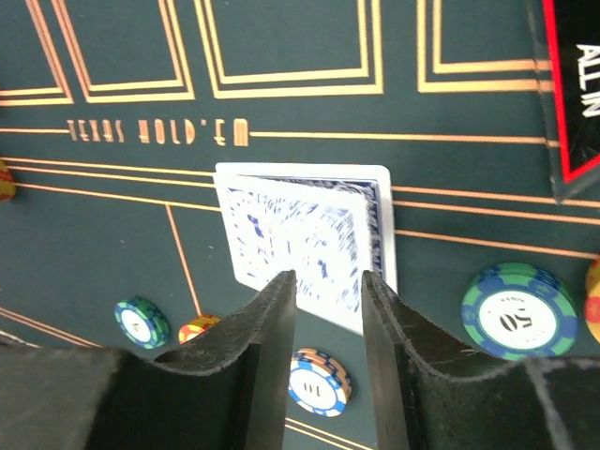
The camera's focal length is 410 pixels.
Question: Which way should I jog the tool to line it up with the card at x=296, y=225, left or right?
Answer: left

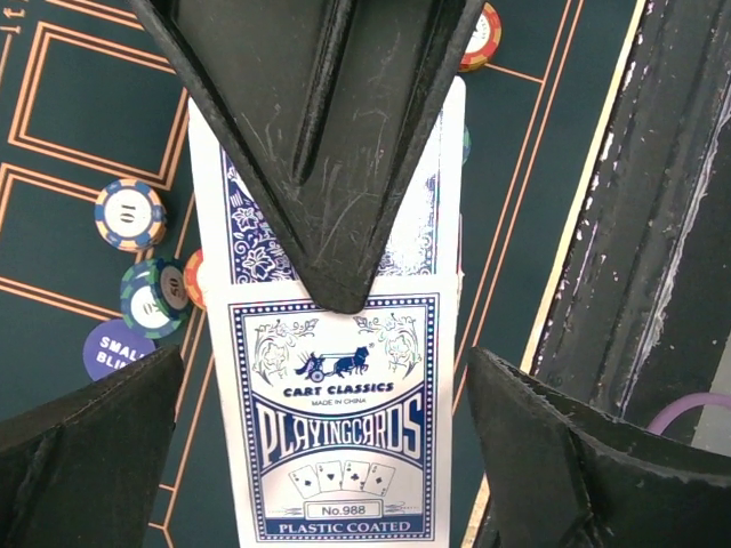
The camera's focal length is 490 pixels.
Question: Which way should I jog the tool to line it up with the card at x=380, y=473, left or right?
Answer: right

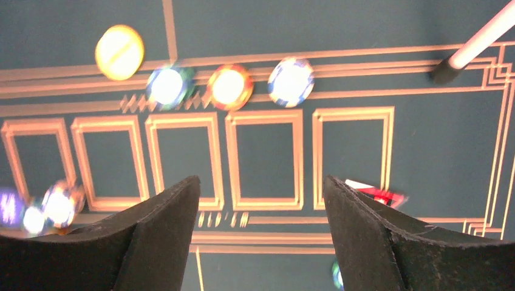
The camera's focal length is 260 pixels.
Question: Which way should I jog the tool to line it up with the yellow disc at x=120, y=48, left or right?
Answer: left

